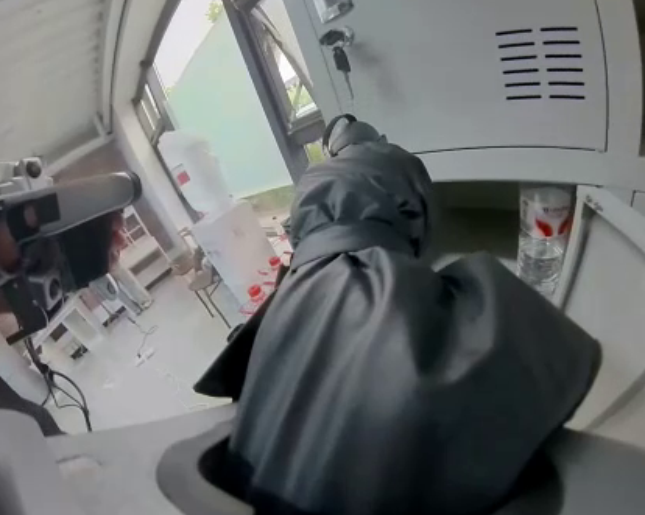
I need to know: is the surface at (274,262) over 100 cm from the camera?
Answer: Yes.
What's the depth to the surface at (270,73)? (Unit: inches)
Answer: Approx. 46.1 in.
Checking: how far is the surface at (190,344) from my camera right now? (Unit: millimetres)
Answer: Approx. 1912 mm.
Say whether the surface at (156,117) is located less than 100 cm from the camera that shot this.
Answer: No.
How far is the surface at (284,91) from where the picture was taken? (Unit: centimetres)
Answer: Approx. 122.8 cm.
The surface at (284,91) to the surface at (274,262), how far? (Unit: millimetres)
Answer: Approx. 986 mm.
